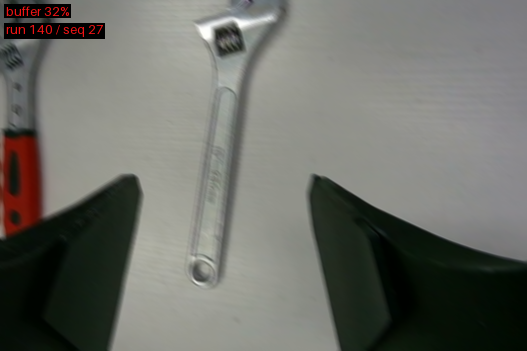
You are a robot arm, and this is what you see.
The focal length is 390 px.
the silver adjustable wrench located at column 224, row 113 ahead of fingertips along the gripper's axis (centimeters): 12.0
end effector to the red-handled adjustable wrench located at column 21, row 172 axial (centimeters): 11.2
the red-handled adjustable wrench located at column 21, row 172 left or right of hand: left
